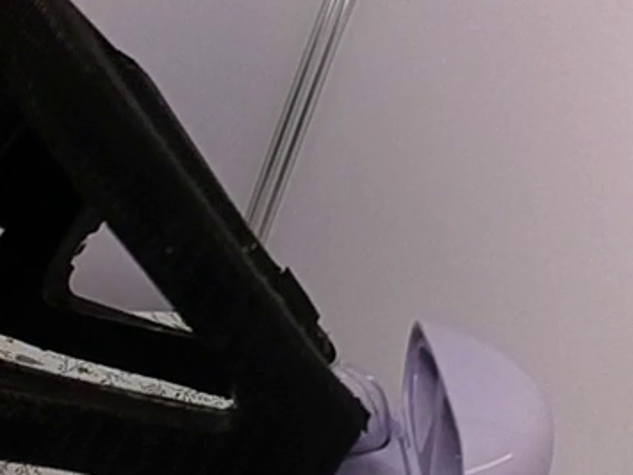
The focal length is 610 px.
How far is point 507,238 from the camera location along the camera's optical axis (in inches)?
25.49

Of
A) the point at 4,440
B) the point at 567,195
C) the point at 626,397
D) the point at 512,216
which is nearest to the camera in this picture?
the point at 4,440

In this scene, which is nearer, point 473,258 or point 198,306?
point 198,306

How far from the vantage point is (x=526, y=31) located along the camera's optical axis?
647 millimetres

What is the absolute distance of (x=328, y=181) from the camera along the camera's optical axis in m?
0.839

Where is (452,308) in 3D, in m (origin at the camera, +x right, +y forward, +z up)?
(0.156, 0.687, -0.082)

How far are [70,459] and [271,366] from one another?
2.7 cm

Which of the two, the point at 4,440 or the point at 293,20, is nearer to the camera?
the point at 4,440

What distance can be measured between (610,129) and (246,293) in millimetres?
607

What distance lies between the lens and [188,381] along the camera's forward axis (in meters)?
0.118

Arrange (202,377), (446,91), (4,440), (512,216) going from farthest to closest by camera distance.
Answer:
(446,91) → (512,216) → (202,377) → (4,440)

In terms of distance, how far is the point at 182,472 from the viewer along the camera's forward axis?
0.223 feet

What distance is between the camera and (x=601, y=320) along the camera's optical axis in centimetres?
56.5

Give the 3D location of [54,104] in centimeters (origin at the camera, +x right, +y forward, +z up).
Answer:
(-2.6, 5.6, 1.3)

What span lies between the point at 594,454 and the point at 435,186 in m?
0.358

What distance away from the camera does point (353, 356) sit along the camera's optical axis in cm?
78.0

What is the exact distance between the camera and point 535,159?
0.632 meters

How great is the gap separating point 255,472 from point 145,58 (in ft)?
2.317

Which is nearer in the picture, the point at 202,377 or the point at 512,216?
the point at 202,377

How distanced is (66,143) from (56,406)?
0.097ft

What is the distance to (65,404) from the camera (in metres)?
0.064

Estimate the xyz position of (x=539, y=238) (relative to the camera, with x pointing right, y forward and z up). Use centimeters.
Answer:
(23.8, 62.0, -0.2)

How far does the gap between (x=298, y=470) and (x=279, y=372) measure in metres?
0.014
